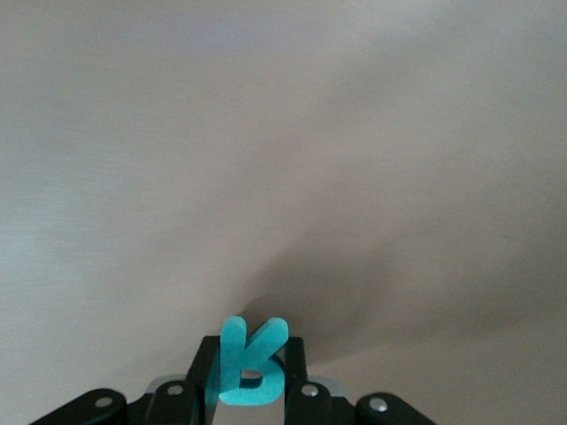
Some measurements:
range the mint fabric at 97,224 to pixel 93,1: No mint fabric visible.
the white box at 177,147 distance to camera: No white box in view.
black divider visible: No.
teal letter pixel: 250,366
